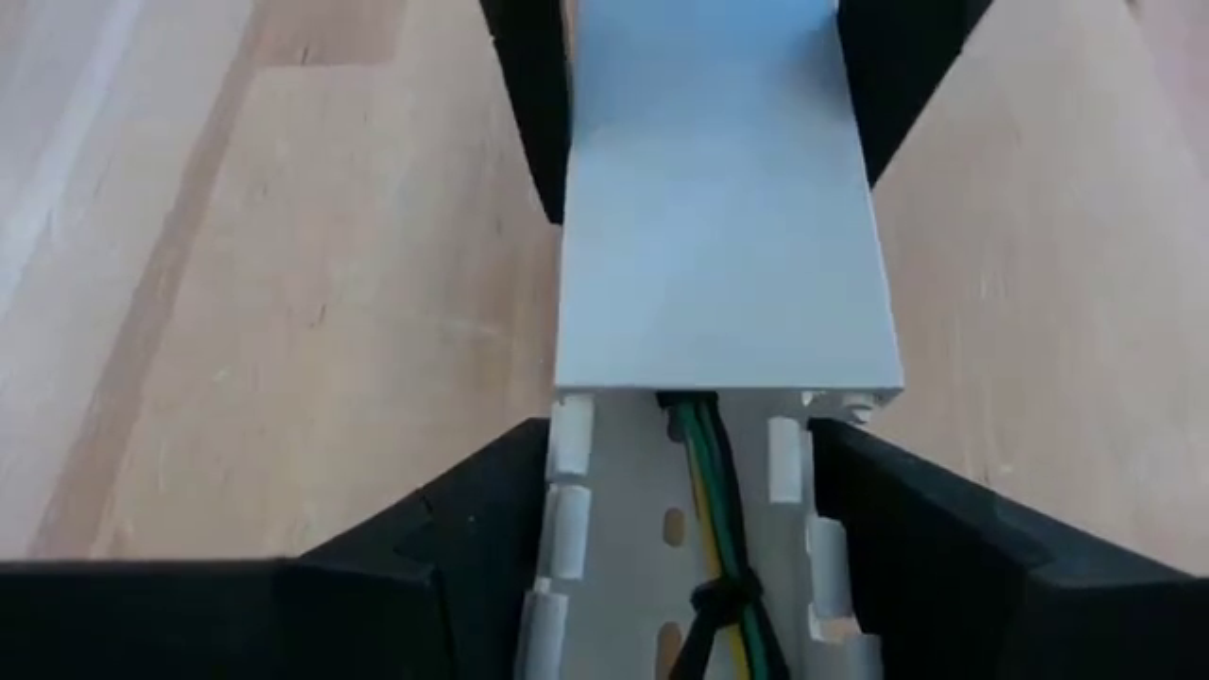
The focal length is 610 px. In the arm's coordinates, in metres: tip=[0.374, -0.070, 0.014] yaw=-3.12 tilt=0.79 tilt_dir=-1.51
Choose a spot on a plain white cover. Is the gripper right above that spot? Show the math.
Plain white cover: pixel (728, 208)
Going straight down, the gripper lands at: (666, 453)
Gap right in the picture ~ 0.009 m
Gap up in the picture ~ 0.027 m
Picture right, in the arm's axes = (cos(yaw), sin(yaw)) = (cos(-3.12), sin(-3.12)) = (-1.000, -0.022)
Picture up, in the arm's axes = (-sin(yaw), cos(yaw)) = (0.022, -1.000)
Move = gap right * picture right + gap up * picture up = 0.009 * (-1.000, -0.022) + 0.027 * (0.022, -1.000) = (-0.008, -0.027) m
New position = tip + move = (0.374, -0.070) + (-0.008, -0.027) = (0.366, -0.097) m
Distance to move = sqrt((-0.008)**2 + (-0.027)**2) = 0.028 m
Lined up (within 0.02 m)? 0.028 >= 0.02, so no
